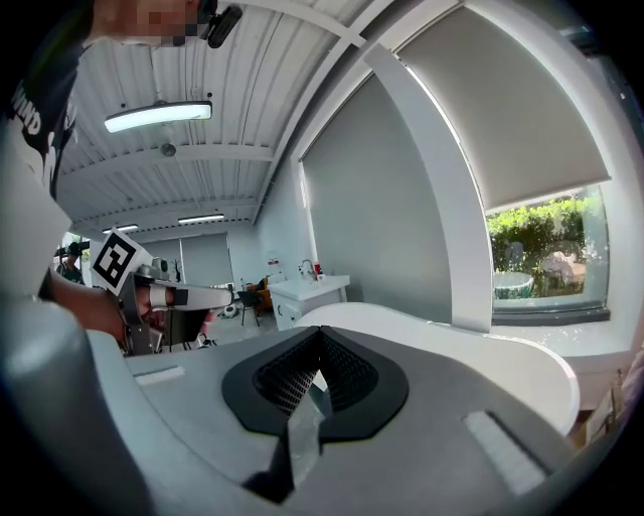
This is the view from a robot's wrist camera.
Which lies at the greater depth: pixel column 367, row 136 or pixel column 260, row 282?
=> pixel column 260, row 282
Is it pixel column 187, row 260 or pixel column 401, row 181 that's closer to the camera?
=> pixel column 401, row 181
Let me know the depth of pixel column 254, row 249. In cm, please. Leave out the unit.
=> 465
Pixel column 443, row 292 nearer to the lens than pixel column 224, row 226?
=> yes
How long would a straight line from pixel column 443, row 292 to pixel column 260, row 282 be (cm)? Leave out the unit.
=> 390
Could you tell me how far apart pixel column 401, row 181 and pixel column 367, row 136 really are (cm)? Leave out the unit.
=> 54
